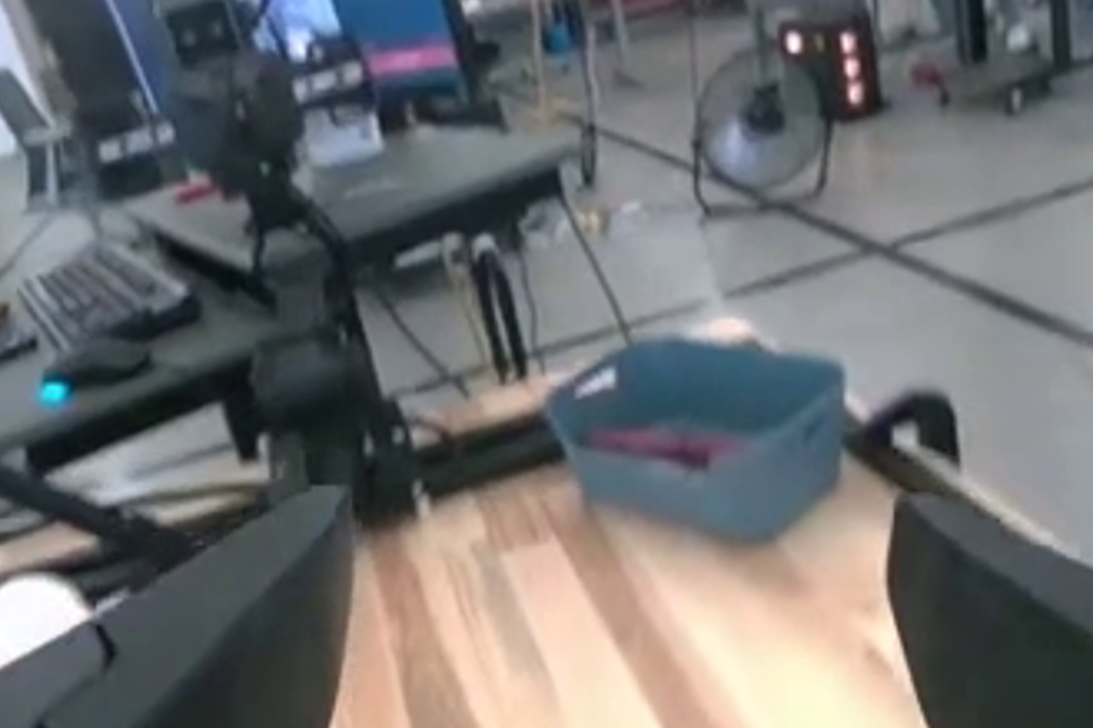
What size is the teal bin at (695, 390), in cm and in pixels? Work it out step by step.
Real size ≈ 21.6 cm
Edges: (550, 409), (838, 460)
Size in the image = √((838 − 550)² + (460 − 409)²) = 292 px
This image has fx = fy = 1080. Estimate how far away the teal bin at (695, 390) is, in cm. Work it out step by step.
Distance from the camera = focal length × real size ÷ size in the image = 1080 × 21.6 ÷ 292 = 79.9 cm
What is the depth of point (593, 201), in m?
4.905
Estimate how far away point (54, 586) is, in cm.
57.9
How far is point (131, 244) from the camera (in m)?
1.554
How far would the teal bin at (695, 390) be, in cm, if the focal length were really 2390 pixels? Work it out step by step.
Distance from the camera = focal length × real size ÷ size in the image = 2390 × 21.6 ÷ 292 = 176.8 cm
